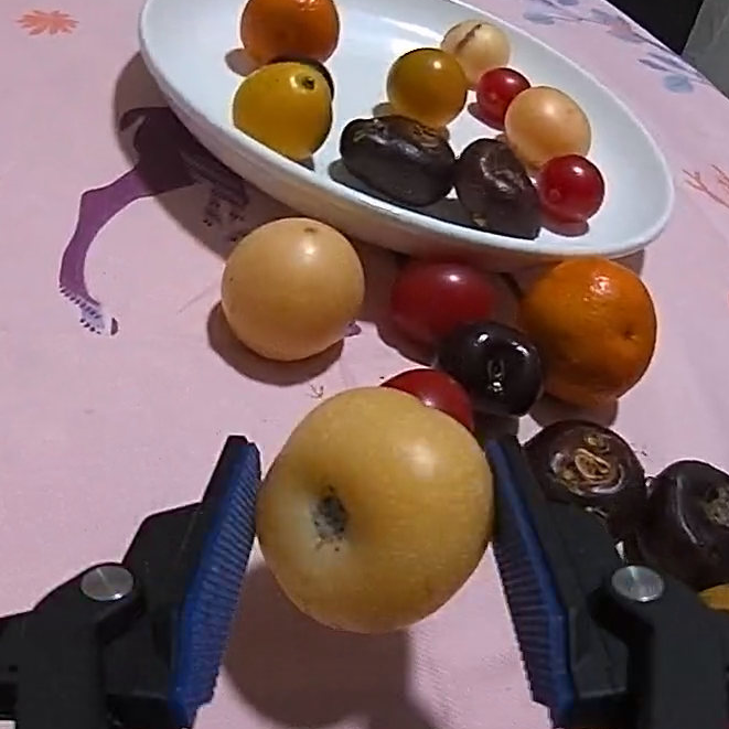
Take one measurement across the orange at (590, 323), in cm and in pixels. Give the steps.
Physical span ≈ 4.5 cm
Edge pixels: (566, 261), (618, 395)
Apparent span = √((618 - 566)² + (395 - 261)²) = 144 px
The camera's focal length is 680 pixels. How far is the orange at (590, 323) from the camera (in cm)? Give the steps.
Depth = focal length × physical span / apparent span = 680 × 4.5 / 144 = 21.2 cm
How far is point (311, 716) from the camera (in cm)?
12.3
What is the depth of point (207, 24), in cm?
30.8
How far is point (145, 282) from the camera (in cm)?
20.3
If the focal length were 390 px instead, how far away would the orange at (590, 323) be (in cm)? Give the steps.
Depth = focal length × physical span / apparent span = 390 × 4.5 / 144 = 12.2 cm
